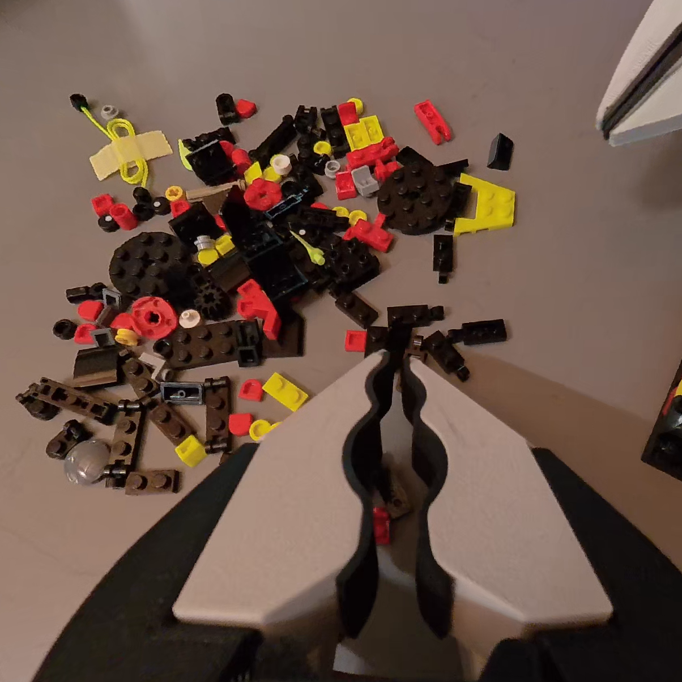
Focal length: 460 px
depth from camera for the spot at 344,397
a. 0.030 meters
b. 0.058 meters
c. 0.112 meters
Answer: c. 0.112 meters
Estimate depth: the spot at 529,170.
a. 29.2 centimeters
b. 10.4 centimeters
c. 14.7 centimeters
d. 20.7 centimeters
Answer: d. 20.7 centimeters
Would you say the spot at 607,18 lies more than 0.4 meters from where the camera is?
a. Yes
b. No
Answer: b. No
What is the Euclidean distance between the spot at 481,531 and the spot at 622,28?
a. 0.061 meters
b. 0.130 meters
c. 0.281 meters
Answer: c. 0.281 meters
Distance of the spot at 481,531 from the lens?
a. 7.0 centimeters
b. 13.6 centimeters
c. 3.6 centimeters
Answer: a. 7.0 centimeters
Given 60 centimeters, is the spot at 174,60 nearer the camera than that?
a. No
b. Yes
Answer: b. Yes
